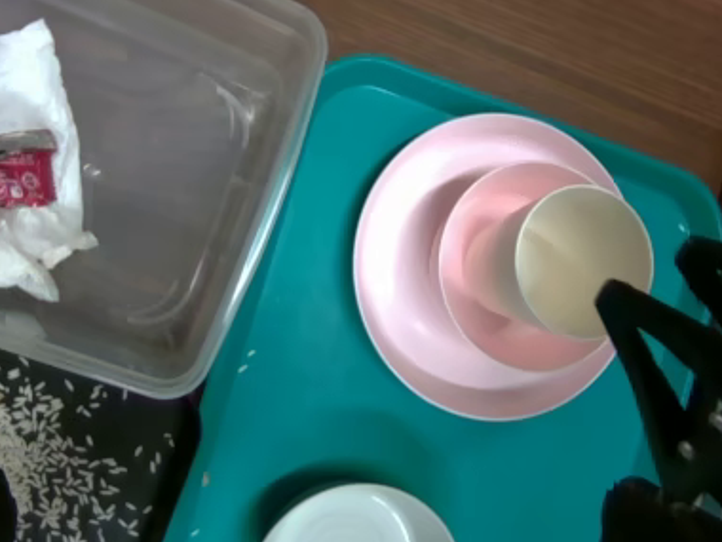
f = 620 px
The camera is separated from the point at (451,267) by 14.3 inches.
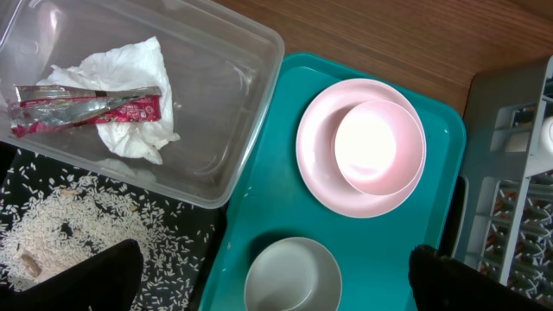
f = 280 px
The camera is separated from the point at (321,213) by 15.2 inches.
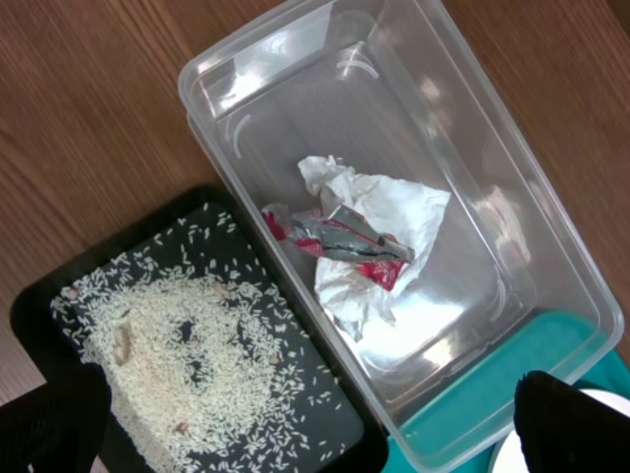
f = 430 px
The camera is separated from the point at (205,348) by 14.2 inches.
